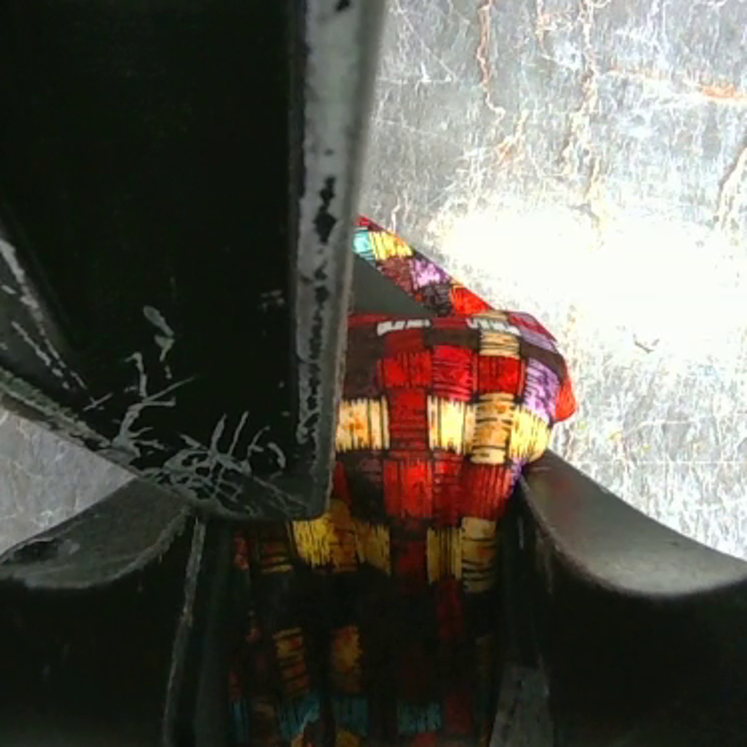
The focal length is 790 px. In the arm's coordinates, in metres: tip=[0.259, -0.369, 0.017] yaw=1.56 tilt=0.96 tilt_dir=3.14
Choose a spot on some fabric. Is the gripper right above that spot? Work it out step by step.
Fabric: pixel (364, 610)
Where the gripper would land: (370, 402)
Gap right in the picture ≈ 0.000 m
Gap up in the picture ≈ -0.025 m
Picture right, in the arm's axes = (cos(yaw), sin(yaw)) = (cos(1.56), sin(1.56)) = (0.011, 1.000)
Picture up, in the arm's axes = (-sin(yaw), cos(yaw)) = (-1.000, 0.011)
Move = gap right · picture right + gap up · picture up = 0.000 · (0.011, 1.000) + (-0.025) · (-1.000, 0.011) = (0.025, 0.000) m
New position = tip + move = (0.259, -0.369) + (0.025, 0.000) = (0.284, -0.369) m
Length of the move = √(0.025² + 0.000²) = 0.025 m
Lined up (within 0.02 m)? 0.025 ≥ 0.02, so no
